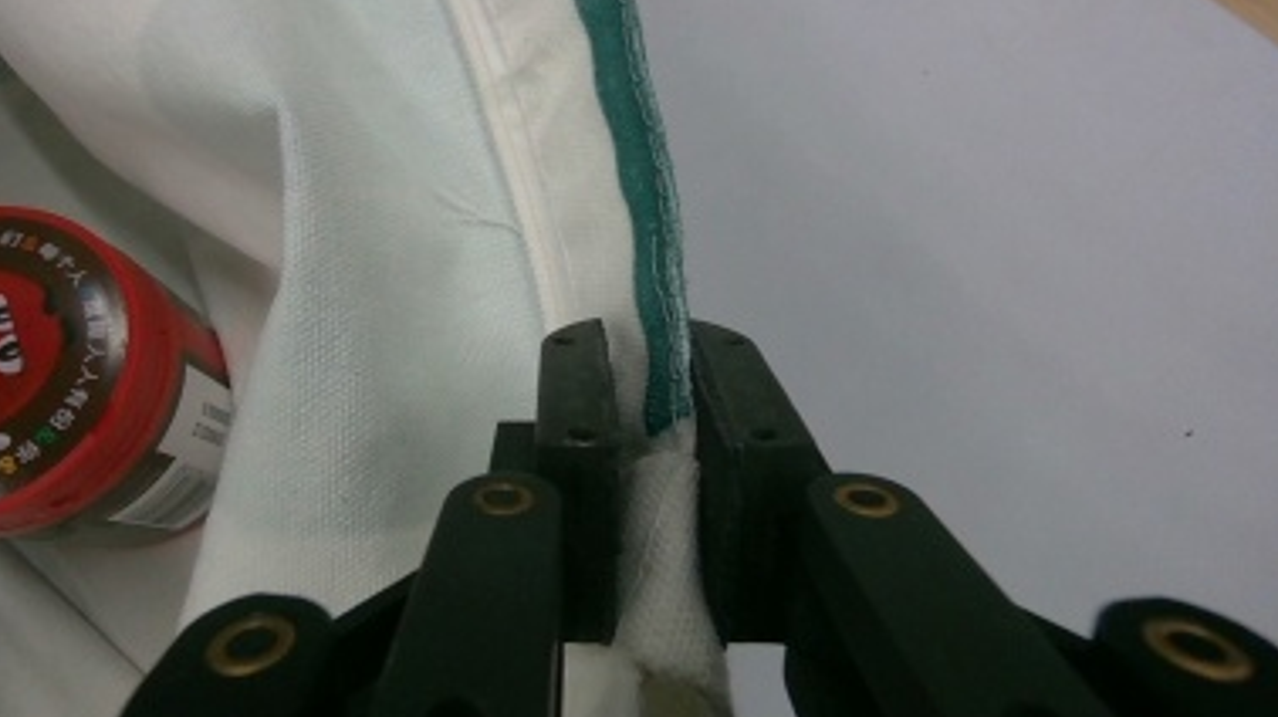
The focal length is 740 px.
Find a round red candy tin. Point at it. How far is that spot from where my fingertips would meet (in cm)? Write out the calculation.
Where the fingertips would meet: pixel (638, 377), depth ≈ 11.2 cm
Round red candy tin: pixel (52, 400), depth ≈ 13.2 cm
Ahead = object depth − fingertip depth = 13.2 − 11.2 = 2.0 cm
Right of the fingertips ≈ -10.4 cm
Down from the fingertips ≈ 0.6 cm
Distance = √(ahead² + right² + down²) = √(2.0² + (-10.4)² + 0.6²) = 10.6 cm
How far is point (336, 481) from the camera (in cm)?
11.9
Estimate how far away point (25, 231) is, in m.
0.143
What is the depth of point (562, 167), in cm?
12.8
